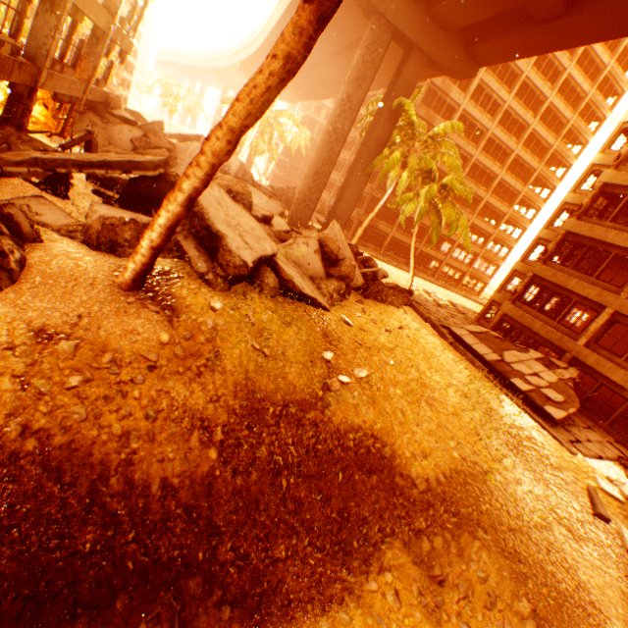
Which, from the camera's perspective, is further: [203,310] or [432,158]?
[432,158]

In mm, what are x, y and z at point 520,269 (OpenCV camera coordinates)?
(17288, -3737, 26281)

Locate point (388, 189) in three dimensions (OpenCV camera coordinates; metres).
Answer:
(5.40, -9.05, 22.89)

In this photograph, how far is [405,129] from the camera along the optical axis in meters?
21.3

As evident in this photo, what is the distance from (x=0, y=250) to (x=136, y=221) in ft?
9.51

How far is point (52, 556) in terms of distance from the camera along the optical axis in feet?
13.6

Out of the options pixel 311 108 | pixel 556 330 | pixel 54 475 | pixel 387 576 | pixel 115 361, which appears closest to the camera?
pixel 54 475

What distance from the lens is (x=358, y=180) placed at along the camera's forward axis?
2298cm

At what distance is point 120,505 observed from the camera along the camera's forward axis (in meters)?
4.84

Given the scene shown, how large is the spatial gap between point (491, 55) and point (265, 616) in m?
28.3

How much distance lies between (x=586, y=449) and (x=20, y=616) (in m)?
17.6

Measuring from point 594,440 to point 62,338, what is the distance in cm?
1987

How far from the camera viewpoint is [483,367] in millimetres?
16406

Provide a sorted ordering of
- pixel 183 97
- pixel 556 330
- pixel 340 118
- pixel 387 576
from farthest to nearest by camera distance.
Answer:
1. pixel 183 97
2. pixel 340 118
3. pixel 556 330
4. pixel 387 576

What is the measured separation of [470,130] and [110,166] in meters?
44.4

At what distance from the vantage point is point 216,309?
7.29 meters

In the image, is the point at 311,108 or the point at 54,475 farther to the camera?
the point at 311,108

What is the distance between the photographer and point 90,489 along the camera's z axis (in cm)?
470

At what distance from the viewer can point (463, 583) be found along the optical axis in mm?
6898

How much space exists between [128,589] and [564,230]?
25.1m

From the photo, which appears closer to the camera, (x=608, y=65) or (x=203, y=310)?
(x=203, y=310)

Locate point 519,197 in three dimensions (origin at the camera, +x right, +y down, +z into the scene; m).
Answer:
(27.35, -15.47, 41.78)

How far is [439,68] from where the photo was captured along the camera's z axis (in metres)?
21.3
